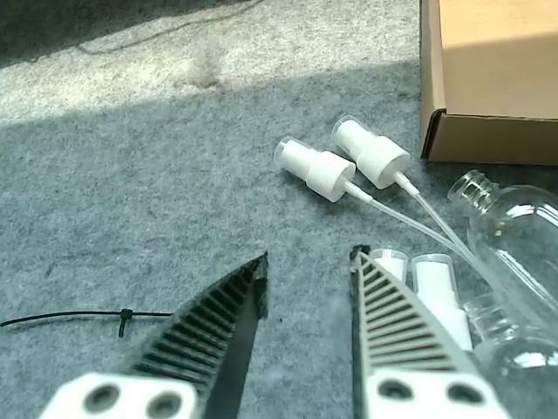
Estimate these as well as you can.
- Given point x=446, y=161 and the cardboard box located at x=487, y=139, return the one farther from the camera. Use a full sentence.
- As for point x=446, y=161 and the cardboard box located at x=487, y=139, the farther away is point x=446, y=161.
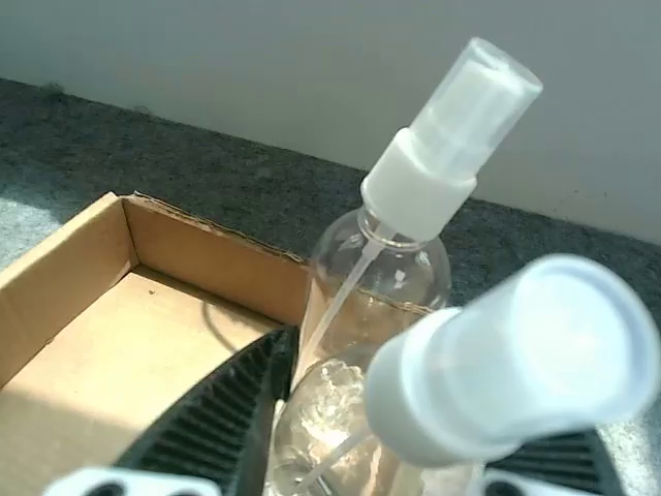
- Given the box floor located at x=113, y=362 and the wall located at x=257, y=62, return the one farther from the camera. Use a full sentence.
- As for the box floor located at x=113, y=362 and the wall located at x=257, y=62, the farther away is the wall.
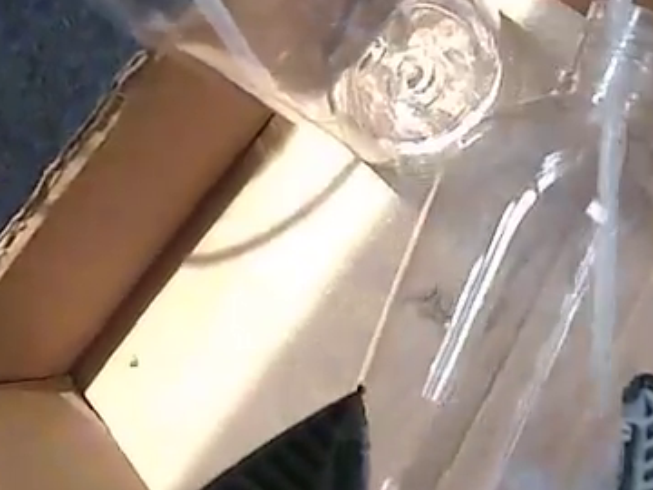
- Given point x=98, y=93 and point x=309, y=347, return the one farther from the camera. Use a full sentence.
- As for point x=98, y=93 and point x=309, y=347, the farther away is point x=98, y=93.
